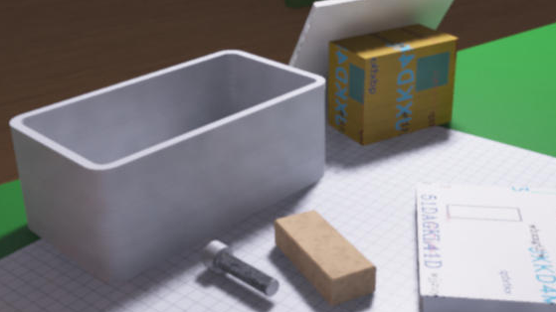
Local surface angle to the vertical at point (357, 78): 0 deg
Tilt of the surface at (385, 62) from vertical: 0 deg
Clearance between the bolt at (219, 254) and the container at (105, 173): 23 millimeters
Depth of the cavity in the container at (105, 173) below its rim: 64 millimeters
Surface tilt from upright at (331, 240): 90 deg
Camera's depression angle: 26 deg
